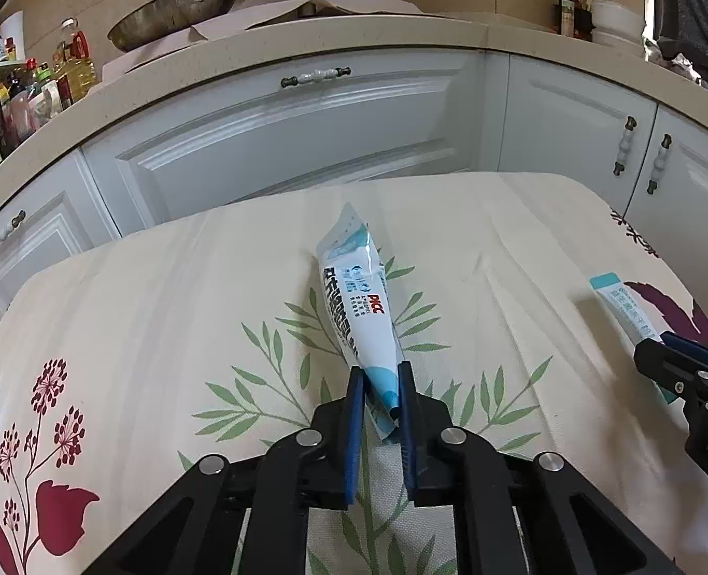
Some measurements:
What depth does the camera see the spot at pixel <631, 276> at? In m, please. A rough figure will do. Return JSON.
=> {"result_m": 0.16}
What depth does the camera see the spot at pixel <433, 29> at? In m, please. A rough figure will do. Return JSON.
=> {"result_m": 0.44}
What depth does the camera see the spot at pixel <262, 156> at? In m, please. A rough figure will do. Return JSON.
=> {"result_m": 0.49}
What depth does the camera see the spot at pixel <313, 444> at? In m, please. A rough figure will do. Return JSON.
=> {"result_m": 0.07}
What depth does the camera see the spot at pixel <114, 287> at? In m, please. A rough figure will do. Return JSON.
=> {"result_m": 0.22}
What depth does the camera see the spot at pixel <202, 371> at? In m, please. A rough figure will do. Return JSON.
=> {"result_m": 0.15}
